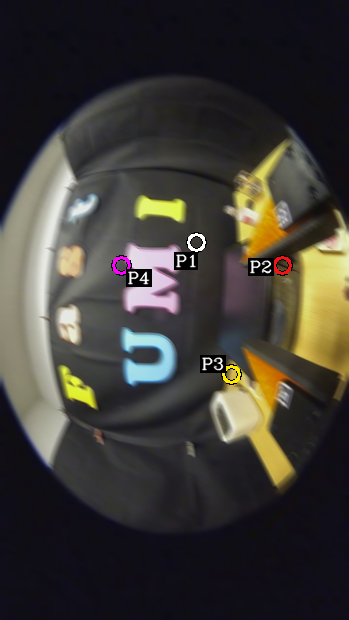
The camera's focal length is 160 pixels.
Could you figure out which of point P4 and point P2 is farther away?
point P4

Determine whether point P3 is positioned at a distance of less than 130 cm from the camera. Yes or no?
yes

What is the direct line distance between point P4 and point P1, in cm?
48.0 cm

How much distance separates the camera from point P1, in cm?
81.7 cm

